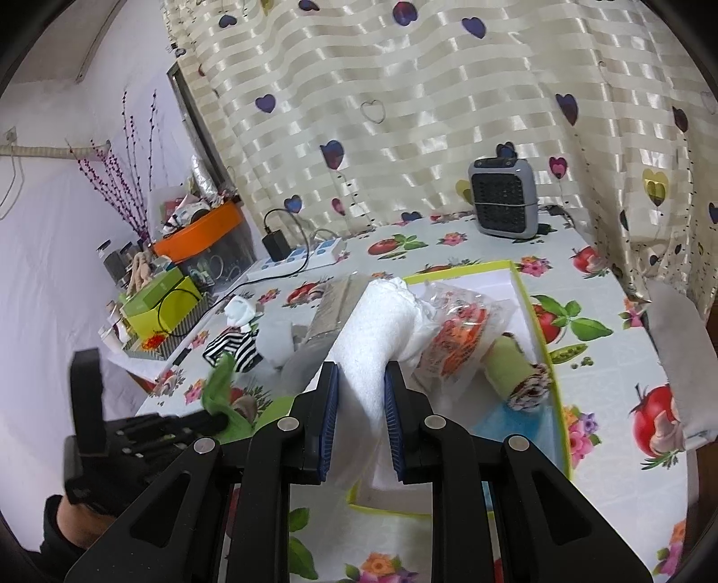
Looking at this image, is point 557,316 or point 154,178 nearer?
point 557,316

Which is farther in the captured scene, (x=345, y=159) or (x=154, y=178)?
(x=154, y=178)

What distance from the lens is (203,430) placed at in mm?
202

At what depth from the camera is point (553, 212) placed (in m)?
0.425

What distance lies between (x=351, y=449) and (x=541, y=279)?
326 mm

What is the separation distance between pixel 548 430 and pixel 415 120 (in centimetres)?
53.7

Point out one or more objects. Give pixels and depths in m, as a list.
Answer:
- lime-edged box [545, 358]: 0.186 m
- blue cloth [516, 422]: 0.157 m
- green roll [511, 363]: 0.167 m
- white rolled towel [374, 331]: 0.122 m
- plastic packet [457, 341]: 0.195 m

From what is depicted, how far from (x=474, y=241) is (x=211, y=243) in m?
0.616

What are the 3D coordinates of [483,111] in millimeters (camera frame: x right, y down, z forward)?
(239, -357, 389)

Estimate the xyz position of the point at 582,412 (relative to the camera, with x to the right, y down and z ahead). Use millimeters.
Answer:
(184, 91, 156)

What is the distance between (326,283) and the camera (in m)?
0.498

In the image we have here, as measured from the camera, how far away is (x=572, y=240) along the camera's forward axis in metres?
0.331

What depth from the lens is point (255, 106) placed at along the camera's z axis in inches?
19.49

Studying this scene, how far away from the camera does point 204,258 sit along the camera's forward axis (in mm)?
687

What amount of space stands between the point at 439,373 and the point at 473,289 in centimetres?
17.3

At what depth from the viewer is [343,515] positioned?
0.170 meters

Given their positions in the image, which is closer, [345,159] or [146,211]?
[345,159]

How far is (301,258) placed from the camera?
1.926ft
